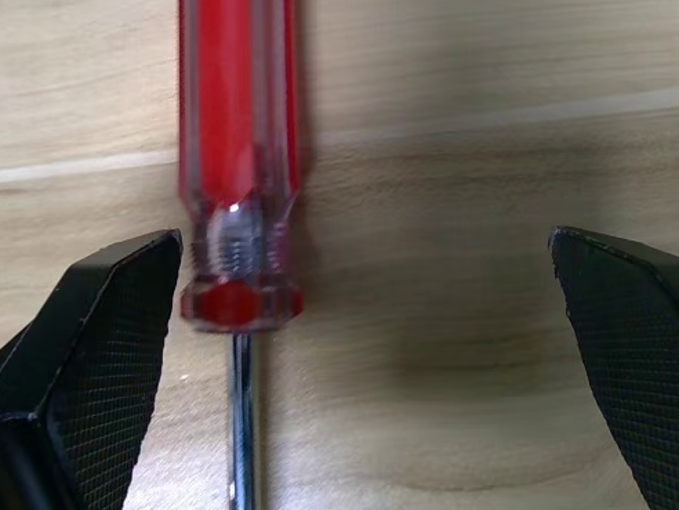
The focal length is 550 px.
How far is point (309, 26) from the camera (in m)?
0.124
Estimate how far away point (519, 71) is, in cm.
11.9
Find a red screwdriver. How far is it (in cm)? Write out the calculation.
Location: (232, 130)
Endpoints: (187, 207), (292, 204)
Span in the image = √((292 − 187)² + (207 − 204)²) = 105 px
Real span ≈ 2.1 cm
Depth = focal length × real span ÷ span in the image = 550 × 2.1 ÷ 105 = 11.0 cm
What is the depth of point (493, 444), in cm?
10.7
